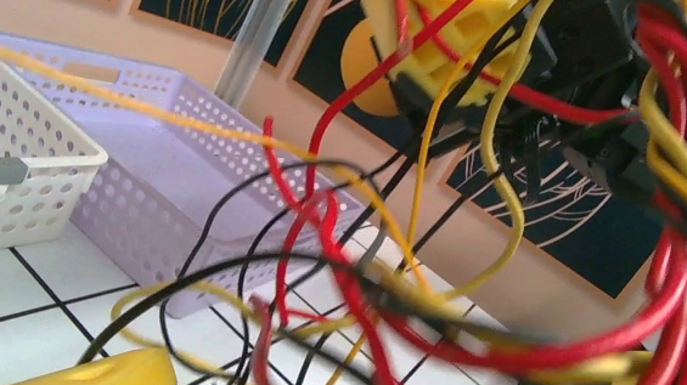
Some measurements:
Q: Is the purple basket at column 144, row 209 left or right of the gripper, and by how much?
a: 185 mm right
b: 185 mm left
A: b
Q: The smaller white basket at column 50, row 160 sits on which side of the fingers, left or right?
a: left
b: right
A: a
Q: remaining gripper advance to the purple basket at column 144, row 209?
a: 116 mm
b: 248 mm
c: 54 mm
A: b
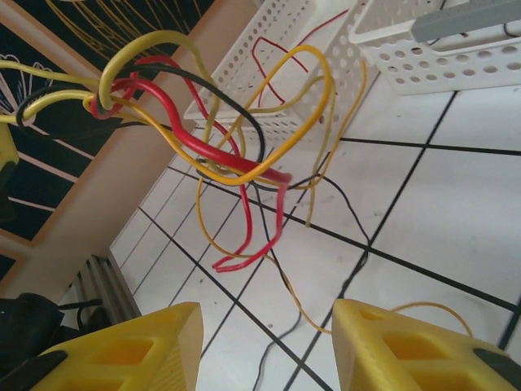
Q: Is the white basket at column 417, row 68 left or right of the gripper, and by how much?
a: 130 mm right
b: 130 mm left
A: a
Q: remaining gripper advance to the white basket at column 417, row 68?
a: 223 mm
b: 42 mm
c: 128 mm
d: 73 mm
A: a
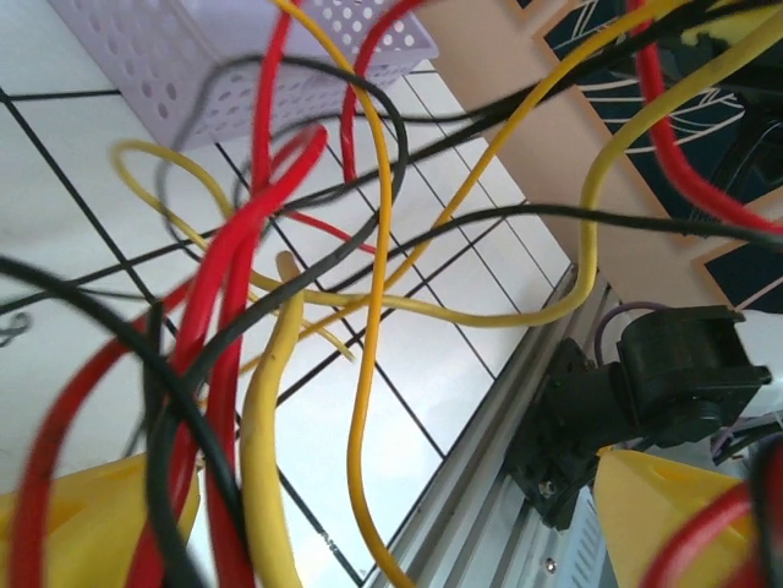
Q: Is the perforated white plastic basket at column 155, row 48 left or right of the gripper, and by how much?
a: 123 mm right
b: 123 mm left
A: b
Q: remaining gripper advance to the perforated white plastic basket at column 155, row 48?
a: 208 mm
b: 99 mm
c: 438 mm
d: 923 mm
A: a
